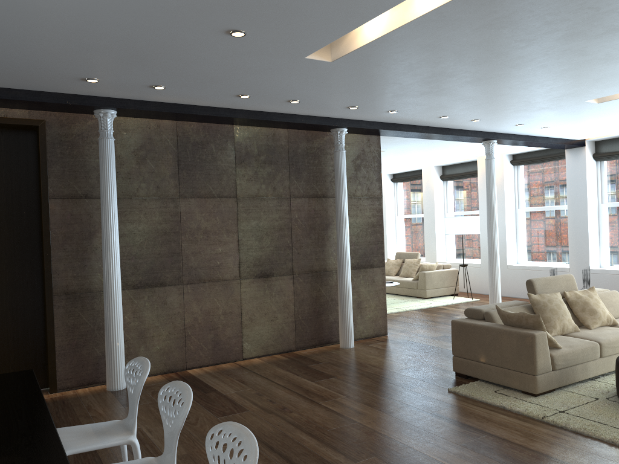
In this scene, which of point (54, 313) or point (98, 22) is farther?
point (54, 313)

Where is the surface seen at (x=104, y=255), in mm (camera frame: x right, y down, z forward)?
(-2109, 246, 5524)

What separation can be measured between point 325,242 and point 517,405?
11.1 ft

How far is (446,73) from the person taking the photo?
16.4ft

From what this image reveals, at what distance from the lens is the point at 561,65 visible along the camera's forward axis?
4.90 metres

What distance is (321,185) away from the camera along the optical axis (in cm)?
724

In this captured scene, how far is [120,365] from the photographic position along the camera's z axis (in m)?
5.55

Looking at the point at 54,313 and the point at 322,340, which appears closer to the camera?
the point at 54,313

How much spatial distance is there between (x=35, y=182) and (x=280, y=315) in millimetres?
3228

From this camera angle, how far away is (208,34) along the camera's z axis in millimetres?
3792

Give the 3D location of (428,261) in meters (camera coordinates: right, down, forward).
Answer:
(2.94, 0.72, 13.21)

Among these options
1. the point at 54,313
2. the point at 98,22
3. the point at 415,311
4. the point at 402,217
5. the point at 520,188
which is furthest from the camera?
the point at 402,217

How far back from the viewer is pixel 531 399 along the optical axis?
4.72m

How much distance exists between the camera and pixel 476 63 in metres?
4.73

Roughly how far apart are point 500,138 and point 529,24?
4877 millimetres

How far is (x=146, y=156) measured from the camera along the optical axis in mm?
6026

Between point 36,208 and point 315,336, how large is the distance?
3698 mm

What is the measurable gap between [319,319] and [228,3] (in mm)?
4713

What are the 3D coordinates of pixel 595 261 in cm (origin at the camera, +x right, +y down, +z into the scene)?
(523, 55, 980)

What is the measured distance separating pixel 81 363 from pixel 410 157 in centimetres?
778

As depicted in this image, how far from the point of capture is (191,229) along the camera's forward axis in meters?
6.28

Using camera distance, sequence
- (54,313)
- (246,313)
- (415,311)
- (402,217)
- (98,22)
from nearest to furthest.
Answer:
(98,22) < (54,313) < (246,313) < (415,311) < (402,217)

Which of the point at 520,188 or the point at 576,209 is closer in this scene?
the point at 576,209
